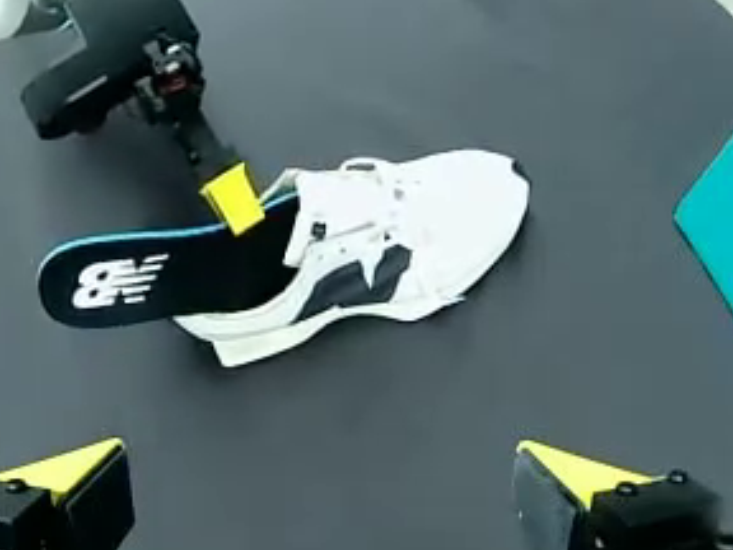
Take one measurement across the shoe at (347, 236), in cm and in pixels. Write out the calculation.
True span ≈ 10.8 cm
Edge pixels: (331, 171), (368, 314)
Span in the image = √((368 - 331)² + (314 - 171)²) = 148 px
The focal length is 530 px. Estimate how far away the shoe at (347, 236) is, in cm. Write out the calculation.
Depth = focal length × true span / span in the image = 530 × 10.8 / 148 = 38.7 cm
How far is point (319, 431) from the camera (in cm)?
39.8
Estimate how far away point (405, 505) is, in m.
0.366
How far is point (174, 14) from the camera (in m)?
0.282
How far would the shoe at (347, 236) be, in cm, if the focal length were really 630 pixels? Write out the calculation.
Depth = focal length × true span / span in the image = 630 × 10.8 / 148 = 46.0 cm
